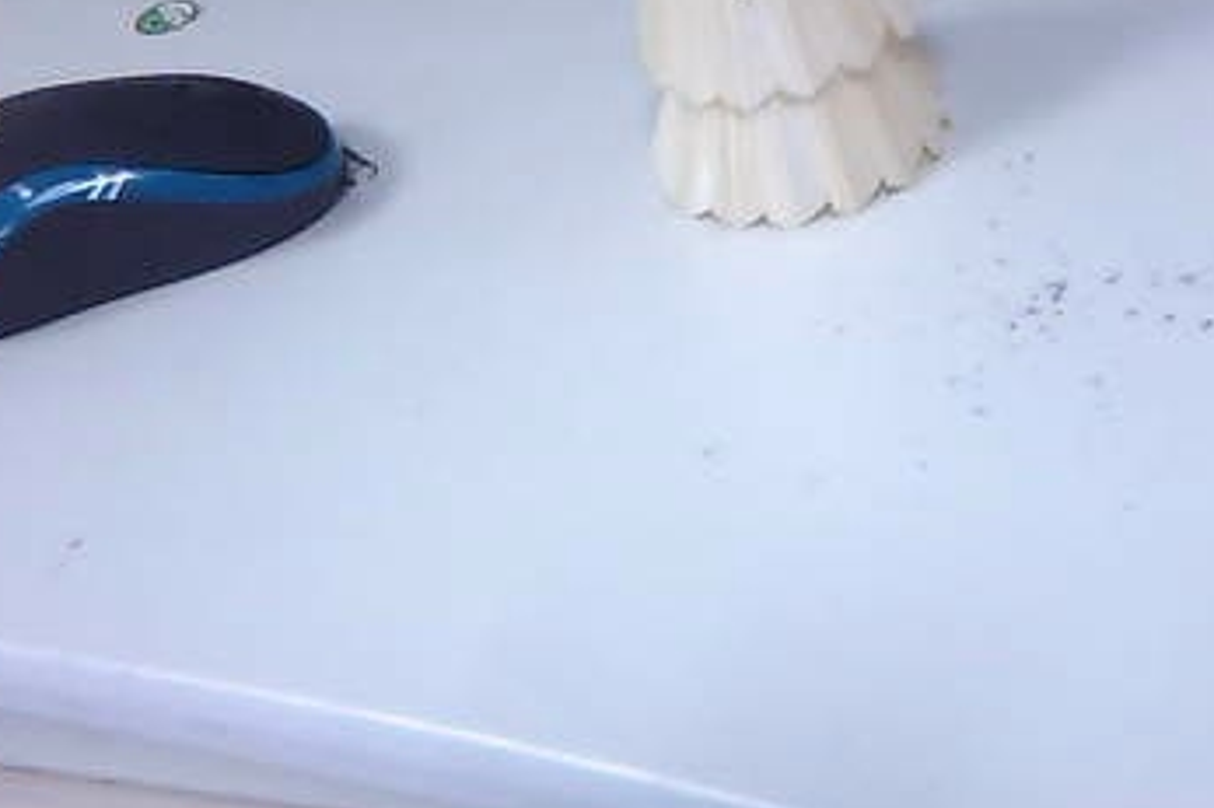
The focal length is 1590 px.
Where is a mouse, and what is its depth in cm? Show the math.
Position in the image: (68, 197)
Edge pixels: (76, 85), (142, 288)
Size in the image = √((142 − 76)² + (288 − 85)²) = 213 px
Real size ≈ 4.6 cm
Depth = focal length × real size ÷ size in the image = 1590 × 4.6 ÷ 213 = 34.3 cm
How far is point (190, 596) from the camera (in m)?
0.260
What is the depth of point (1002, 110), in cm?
34.1
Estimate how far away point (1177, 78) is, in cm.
33.7
